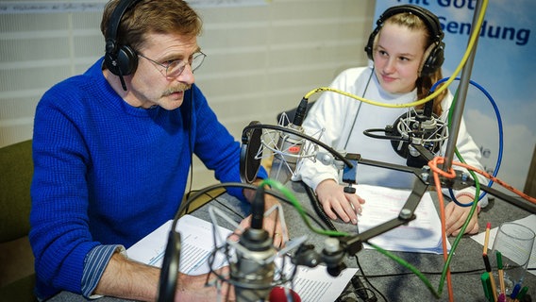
width (the black headphones @ <431, 25>) (meters): 0.2
depth at the black headphones @ <431, 25> (meters): 1.9
larger in reality the eyeglasses or the microphone windscreen @ <250, 154>: eyeglasses
the microphone @ <289, 147> length (meters): 0.2
spatial distance the microphone @ <289, 147> to the microphone windscreen @ <250, 154> (meters): 0.1
